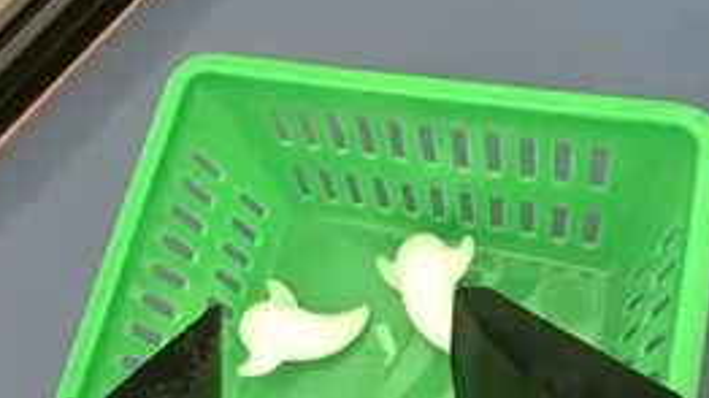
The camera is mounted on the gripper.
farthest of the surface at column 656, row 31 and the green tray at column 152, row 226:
The surface at column 656, row 31.
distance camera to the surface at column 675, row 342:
0.15 meters.
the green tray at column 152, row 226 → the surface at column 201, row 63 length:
0.04 meters.
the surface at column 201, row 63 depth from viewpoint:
0.19 meters.
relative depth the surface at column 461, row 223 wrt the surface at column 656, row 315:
0.04 meters.
